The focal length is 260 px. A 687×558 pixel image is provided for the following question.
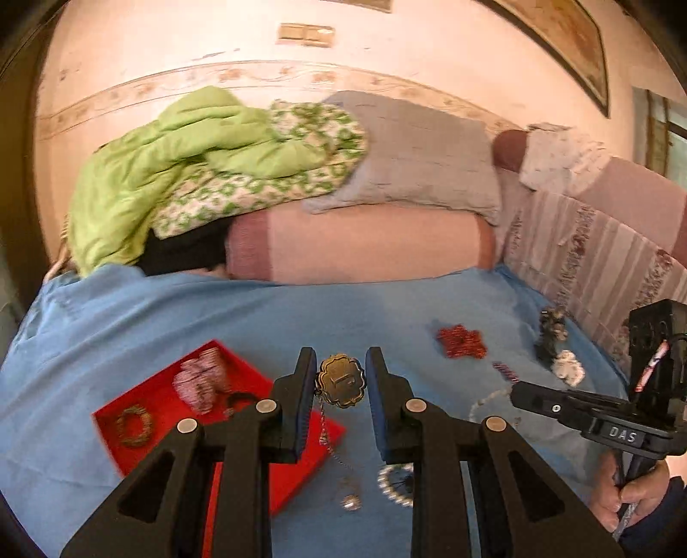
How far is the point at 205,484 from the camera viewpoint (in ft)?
0.175

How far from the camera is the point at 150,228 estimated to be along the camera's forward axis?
1.695 ft

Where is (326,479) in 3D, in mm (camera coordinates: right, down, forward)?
(-17, 219, 242)

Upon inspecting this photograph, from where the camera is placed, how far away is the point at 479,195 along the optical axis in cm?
71.5

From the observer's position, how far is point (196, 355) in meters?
0.335

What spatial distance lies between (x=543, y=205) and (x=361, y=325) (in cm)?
67.5

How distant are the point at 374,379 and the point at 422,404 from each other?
0.024 metres

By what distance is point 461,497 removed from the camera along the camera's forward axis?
0.135 ft

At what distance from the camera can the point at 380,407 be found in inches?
3.19

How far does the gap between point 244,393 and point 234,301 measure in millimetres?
239

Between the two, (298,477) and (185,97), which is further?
(185,97)

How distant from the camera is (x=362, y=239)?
25.23 inches

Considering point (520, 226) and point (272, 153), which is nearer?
point (272, 153)

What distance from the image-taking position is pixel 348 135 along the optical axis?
543mm

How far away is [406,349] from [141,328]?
488mm

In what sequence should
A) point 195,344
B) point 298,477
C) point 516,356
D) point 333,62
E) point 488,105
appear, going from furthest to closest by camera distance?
point 488,105 → point 333,62 → point 516,356 → point 195,344 → point 298,477

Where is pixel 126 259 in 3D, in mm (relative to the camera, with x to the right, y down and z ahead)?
(-505, -65, 467)

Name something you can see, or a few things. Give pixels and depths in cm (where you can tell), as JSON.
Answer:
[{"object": "pearl bracelet", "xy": [396, 485]}, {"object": "pink scrunchie", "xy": [199, 379], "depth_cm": 29.5}, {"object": "small beaded clip", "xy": [507, 371], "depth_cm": 40.2}, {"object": "red bow", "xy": [462, 341], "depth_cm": 44.0}, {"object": "gold scalloped pendant", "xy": [342, 380], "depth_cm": 10.9}, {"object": "gold ring bracelet", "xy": [134, 426]}]
